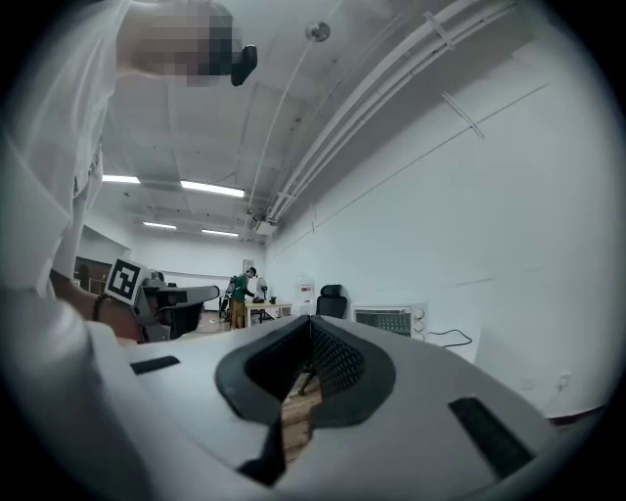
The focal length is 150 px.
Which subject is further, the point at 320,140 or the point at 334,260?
the point at 334,260

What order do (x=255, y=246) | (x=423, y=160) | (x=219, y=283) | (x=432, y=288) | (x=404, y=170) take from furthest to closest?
1. (x=255, y=246)
2. (x=219, y=283)
3. (x=404, y=170)
4. (x=423, y=160)
5. (x=432, y=288)

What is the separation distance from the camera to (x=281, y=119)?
1980 millimetres

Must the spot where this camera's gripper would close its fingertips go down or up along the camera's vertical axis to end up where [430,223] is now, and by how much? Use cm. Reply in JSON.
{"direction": "up", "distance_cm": 23.9}

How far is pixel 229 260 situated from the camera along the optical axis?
219.61 inches

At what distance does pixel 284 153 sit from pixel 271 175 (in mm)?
666

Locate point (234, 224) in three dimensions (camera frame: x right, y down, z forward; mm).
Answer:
(-2913, -858, 5066)

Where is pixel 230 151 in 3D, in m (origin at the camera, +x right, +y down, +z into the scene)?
(-1.631, -1.916, 2.391)

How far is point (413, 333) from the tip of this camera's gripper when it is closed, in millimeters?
772

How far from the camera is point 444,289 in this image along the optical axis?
32.03 inches

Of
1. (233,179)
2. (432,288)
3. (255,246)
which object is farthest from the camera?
(255,246)

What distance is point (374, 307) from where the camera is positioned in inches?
29.49

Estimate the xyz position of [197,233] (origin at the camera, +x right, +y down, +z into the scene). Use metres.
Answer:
(-4.697, -0.579, 5.080)

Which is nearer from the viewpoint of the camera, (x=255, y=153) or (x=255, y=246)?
(x=255, y=153)

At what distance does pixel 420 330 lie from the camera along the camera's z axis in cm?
54.9

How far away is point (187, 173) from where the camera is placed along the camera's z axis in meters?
2.692

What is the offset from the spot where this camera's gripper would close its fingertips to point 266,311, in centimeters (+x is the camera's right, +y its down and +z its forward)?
(-173.6, 237.7, 507.5)

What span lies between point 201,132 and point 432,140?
3400 mm

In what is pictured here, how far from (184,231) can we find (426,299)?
7.174 meters

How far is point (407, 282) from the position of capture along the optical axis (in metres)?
1.089

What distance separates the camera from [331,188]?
2.247 metres

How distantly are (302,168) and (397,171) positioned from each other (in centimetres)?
125.5

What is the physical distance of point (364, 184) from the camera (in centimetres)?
162.5

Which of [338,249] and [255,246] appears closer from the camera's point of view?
[338,249]

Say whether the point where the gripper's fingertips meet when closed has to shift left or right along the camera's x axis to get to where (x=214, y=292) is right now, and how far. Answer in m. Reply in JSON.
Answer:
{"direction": "left", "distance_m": 0.163}

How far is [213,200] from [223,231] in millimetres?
1379

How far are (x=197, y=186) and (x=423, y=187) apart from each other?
3346 millimetres
